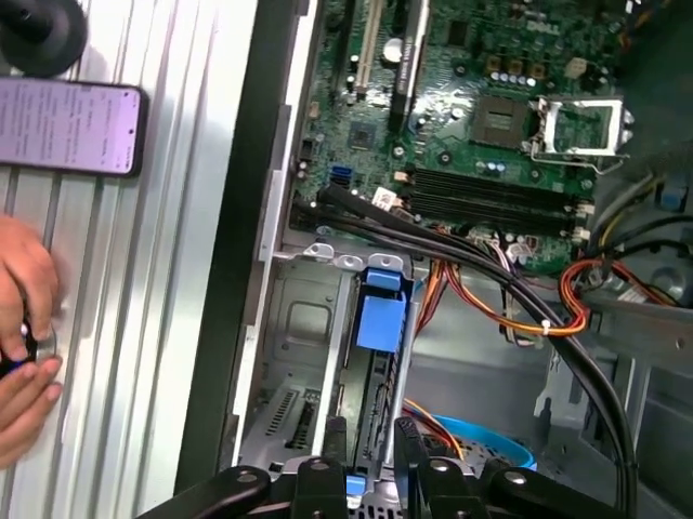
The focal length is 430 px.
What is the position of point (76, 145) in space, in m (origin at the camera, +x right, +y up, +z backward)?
(-0.233, 0.103, -0.365)

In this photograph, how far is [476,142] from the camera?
0.35 meters

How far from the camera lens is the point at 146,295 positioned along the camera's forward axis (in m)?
0.38

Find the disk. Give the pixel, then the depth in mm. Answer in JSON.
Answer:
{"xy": [379, 319], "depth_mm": 215}

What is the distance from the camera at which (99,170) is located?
0.36 metres

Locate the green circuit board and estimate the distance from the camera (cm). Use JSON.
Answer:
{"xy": [487, 120], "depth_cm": 35.1}

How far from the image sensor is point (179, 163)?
376 millimetres

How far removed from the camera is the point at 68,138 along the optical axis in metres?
0.37

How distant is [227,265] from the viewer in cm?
20.0

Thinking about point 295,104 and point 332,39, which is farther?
point 332,39

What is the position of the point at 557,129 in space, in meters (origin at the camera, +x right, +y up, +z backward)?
(0.173, 0.112, -0.350)

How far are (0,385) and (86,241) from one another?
0.434 feet

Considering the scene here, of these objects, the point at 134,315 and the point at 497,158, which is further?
the point at 134,315

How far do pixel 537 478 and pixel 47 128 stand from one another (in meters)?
0.44

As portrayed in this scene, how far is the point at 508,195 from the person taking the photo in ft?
1.14

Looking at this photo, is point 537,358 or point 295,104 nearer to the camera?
point 295,104

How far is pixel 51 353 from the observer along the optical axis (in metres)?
0.38

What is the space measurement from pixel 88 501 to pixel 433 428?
0.33m

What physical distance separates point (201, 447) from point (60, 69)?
36.2 centimetres

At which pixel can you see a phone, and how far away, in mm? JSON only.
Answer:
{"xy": [72, 129], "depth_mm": 366}
